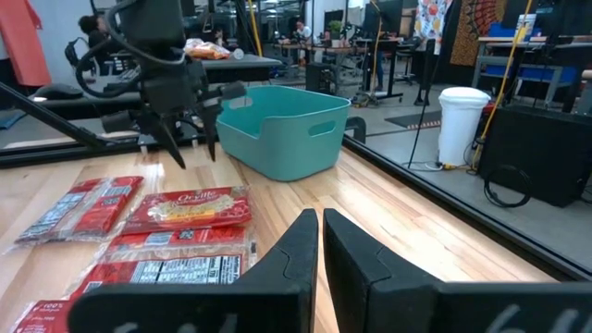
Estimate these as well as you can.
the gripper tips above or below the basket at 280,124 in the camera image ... below
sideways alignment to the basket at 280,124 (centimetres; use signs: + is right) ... -3.2
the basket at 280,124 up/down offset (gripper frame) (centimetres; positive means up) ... -4.4
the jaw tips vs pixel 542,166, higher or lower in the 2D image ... lower
